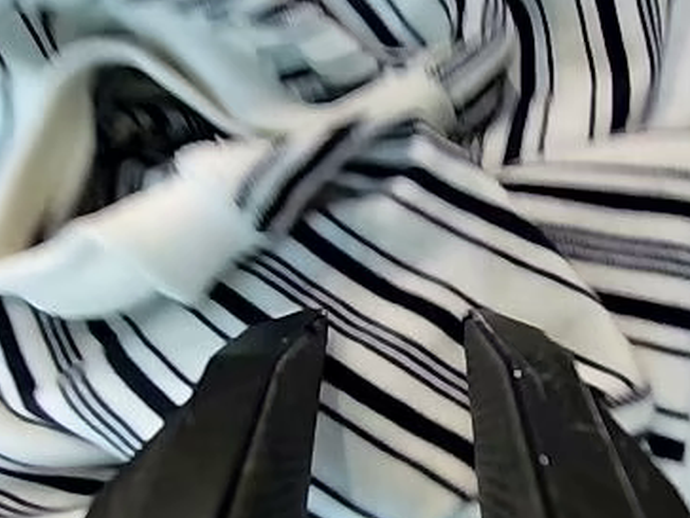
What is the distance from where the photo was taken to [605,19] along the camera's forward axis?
146 millimetres

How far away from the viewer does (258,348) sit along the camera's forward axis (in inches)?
3.18

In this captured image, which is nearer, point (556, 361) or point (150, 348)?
point (556, 361)

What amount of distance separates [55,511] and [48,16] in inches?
3.91

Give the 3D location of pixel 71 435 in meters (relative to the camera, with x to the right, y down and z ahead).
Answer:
(-0.054, 0.035, 0.119)

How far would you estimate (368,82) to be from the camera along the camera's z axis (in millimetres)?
139

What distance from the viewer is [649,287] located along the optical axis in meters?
0.110

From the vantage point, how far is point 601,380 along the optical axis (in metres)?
0.097

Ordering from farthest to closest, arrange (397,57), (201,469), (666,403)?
(397,57) > (666,403) > (201,469)

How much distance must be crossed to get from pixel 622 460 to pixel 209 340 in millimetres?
80

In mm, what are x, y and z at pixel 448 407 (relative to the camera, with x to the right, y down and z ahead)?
(19, 27, 100)

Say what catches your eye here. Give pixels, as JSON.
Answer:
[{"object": "plain cream band", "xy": [163, 203]}]

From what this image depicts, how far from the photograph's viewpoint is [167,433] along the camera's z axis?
2.61 inches

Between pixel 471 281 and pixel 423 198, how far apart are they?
19 mm

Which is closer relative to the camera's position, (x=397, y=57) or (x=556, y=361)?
(x=556, y=361)

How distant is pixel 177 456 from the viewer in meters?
0.063

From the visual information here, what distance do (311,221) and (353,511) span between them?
5.5 centimetres

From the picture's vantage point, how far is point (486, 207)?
11.6cm
